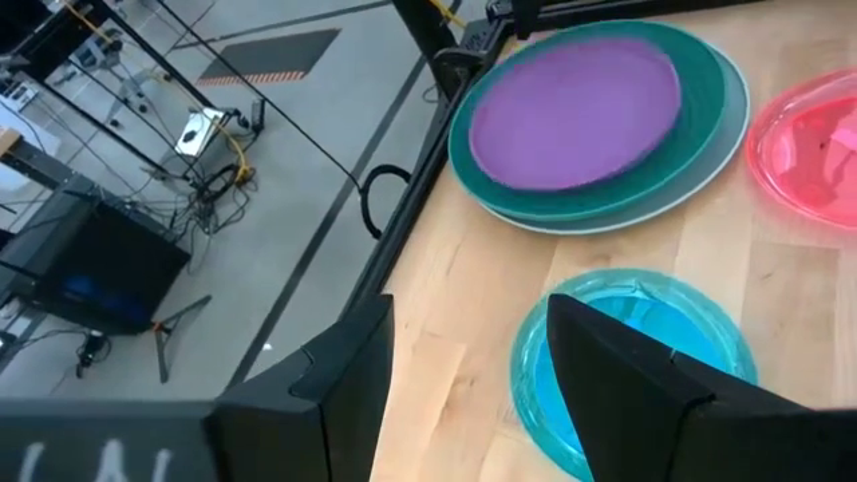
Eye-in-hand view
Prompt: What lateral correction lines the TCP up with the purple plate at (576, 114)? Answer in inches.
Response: 4.9in to the right

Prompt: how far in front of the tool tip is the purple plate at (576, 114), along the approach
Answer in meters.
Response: ~0.325m

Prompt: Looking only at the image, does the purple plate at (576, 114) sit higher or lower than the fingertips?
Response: higher

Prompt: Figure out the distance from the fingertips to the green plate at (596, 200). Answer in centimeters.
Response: ~27.5cm

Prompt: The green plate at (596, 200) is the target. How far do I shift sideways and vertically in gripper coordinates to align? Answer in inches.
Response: 4.8in to the right / 1.2in down

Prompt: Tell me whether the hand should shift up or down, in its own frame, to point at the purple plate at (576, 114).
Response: up

